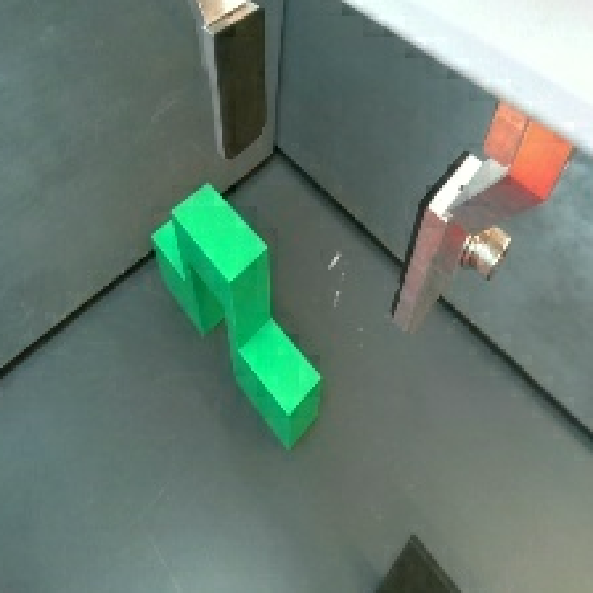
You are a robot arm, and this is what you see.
### i need the depth for pixel (403, 485)
285 mm.

### How far away does pixel (300, 430) sit from the point where this was shot?
291 mm, roughly.

### If I'm looking through this camera, how far away is pixel (154, 414)?
Roughly 305 mm.

### From this vantage point, how far off is the floor at pixel (120, 509)?
It's 273 mm away.

### How far away from the viewer does pixel (218, 377) sit?
The camera is 320 mm from pixel (218, 377).

### Depth reading at pixel (123, 297)?
Somewhere near 353 mm.

### i need the depth for pixel (19, 35)
Somewhere near 308 mm.

### Find the depth of pixel (96, 345).
Maybe 330 mm.

